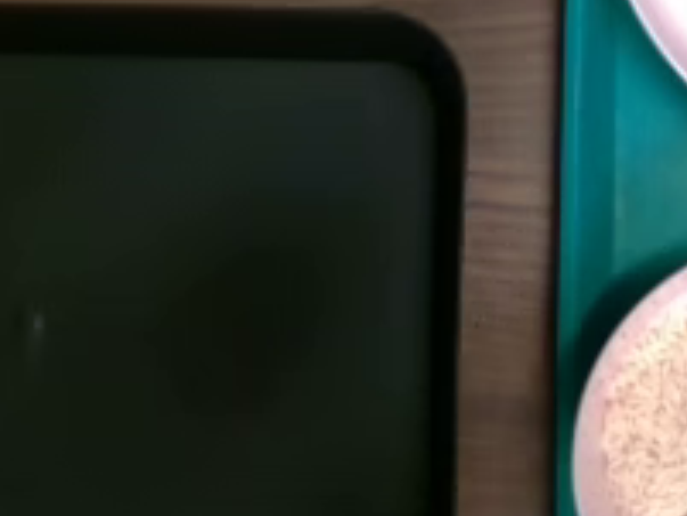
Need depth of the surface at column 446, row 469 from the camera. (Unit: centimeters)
I'd say 33.0cm.
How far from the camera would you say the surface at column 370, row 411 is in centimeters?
Maybe 34.4cm.
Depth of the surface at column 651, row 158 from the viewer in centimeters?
I'd say 32.7cm.
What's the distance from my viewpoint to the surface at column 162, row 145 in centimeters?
The surface at column 162, row 145 sits about 34.8cm away.
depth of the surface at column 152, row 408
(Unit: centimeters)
It's roughly 35.3cm from the lens.
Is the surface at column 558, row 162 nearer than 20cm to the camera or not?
no
